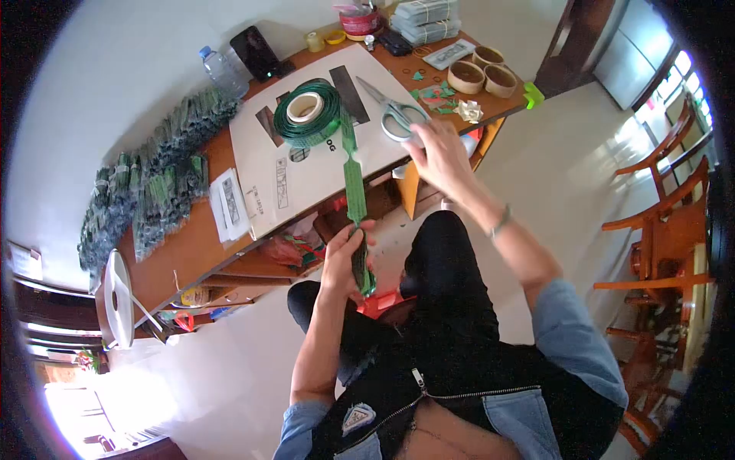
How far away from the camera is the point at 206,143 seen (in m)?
0.486

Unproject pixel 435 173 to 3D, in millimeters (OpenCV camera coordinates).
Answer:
(97, -71, 313)

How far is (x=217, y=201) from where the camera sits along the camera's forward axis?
1.436 ft

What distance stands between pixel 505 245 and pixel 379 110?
1.078ft

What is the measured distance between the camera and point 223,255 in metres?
0.417

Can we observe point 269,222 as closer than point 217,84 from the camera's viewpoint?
Yes

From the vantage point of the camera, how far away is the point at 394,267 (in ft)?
3.611

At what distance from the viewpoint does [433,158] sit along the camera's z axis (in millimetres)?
307

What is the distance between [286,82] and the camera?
48.9 centimetres

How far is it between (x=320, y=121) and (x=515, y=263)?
41.2 centimetres

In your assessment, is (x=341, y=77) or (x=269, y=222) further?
(x=341, y=77)

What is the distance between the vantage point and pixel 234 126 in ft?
1.586

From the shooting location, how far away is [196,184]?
1.449 ft

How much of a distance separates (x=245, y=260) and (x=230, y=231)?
13.14 inches

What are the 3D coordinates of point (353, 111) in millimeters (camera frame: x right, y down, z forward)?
(-26, -228, 435)

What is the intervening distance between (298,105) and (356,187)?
0.243 meters

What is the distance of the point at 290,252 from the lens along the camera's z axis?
866 millimetres

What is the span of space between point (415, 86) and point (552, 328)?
0.504 metres

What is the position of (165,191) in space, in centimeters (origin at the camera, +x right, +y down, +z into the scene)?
(-50.9, -8.4, 42.6)

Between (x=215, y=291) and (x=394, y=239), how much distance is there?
0.833 meters
